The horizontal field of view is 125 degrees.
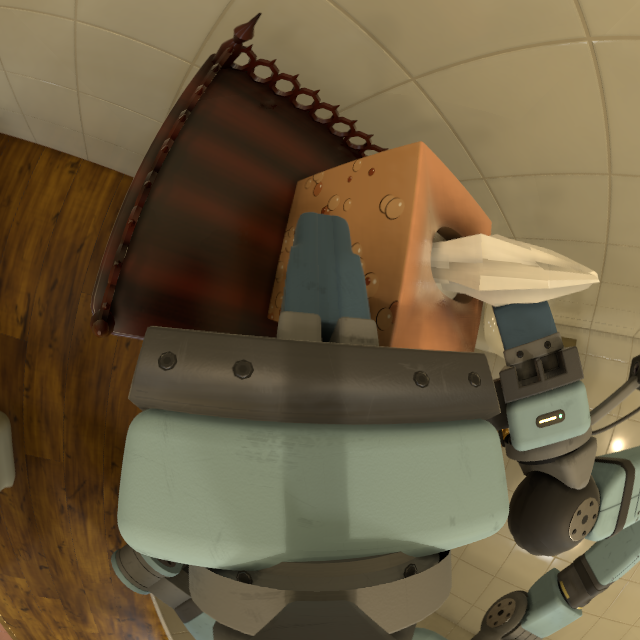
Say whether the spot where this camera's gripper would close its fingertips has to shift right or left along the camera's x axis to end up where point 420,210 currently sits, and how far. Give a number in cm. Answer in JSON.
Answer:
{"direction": "right", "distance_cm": 5.2}

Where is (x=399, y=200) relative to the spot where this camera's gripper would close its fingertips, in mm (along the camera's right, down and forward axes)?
(43, -29, 12)

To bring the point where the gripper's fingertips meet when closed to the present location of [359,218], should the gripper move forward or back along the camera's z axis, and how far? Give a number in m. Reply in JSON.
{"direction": "forward", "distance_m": 0.033}

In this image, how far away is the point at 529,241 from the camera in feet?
1.55

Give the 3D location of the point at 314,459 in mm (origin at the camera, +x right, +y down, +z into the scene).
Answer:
(-1, 28, 54)

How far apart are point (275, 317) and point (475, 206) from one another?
16.7 centimetres

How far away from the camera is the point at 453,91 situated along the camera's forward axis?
8.97 inches

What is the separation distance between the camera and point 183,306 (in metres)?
0.18

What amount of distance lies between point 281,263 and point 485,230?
160 millimetres

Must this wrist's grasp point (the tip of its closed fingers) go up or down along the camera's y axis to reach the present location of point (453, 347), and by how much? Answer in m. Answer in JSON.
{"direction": "down", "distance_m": 0.050}

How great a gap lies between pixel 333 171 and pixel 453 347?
0.471ft

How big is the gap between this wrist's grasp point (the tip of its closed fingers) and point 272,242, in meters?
0.10

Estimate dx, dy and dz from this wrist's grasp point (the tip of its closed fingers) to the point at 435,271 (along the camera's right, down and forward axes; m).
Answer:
(0.070, 0.004, 0.034)

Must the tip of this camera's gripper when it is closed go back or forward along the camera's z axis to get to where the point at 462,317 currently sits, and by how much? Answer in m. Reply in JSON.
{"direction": "forward", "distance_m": 0.053}

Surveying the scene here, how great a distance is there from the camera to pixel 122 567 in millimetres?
371

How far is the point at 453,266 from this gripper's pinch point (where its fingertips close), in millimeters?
80

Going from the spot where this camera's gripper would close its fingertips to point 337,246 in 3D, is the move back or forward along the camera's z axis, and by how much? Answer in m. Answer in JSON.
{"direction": "back", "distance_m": 0.027}

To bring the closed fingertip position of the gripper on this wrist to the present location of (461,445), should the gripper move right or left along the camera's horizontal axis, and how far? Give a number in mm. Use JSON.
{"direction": "right", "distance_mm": 36}

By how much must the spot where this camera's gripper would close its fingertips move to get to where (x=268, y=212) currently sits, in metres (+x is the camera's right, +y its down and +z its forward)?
(-0.037, -0.049, 0.083)

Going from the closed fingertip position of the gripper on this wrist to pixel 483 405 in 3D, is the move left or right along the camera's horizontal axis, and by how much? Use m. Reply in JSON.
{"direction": "right", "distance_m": 0.046}
